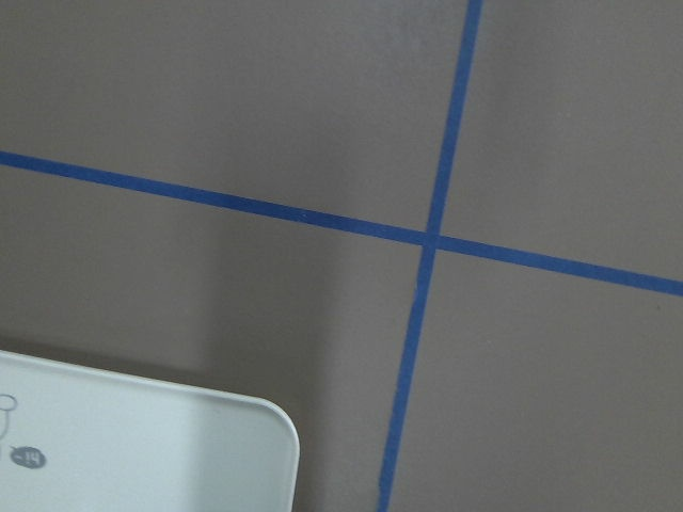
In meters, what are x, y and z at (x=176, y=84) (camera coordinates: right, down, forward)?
(-0.122, -0.125, 0.364)

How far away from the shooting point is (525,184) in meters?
0.354

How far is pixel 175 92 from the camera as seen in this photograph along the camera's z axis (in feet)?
1.194

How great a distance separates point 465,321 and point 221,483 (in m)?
0.216

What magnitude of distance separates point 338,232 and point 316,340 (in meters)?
0.082

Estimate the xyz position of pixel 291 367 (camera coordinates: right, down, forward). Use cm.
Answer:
(-3.7, 8.4, 36.4)

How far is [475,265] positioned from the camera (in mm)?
357

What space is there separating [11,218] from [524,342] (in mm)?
394

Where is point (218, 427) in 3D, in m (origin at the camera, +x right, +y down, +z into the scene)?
(-0.091, 0.128, 0.364)

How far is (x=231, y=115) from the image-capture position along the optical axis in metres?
0.362

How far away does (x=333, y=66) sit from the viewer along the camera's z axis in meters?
0.358

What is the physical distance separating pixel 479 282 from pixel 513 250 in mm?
34

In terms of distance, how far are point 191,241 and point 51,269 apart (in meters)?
0.109

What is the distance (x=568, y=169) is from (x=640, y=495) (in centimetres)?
24.2

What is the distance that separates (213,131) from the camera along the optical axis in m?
0.363

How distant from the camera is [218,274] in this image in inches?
14.37

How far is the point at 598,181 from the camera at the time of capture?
35.2 centimetres

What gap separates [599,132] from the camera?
351mm
